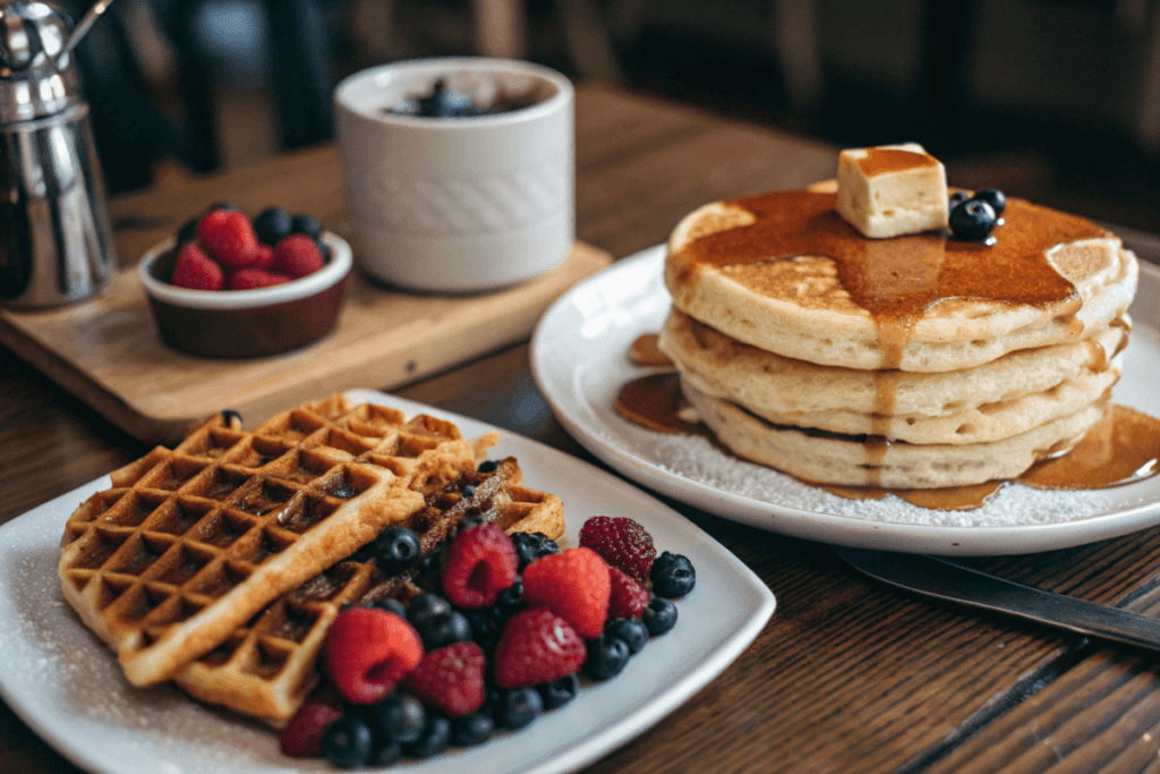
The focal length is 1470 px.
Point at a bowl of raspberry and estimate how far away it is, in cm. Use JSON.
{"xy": [246, 282], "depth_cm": 50.3}
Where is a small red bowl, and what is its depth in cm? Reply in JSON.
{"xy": [244, 306], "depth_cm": 49.7}
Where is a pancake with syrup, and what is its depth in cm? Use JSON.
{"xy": [893, 338], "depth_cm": 42.6}
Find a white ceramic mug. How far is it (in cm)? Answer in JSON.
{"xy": [457, 176], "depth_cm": 54.0}
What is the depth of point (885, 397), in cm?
43.6
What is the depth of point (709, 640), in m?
0.383
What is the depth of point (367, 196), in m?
0.555
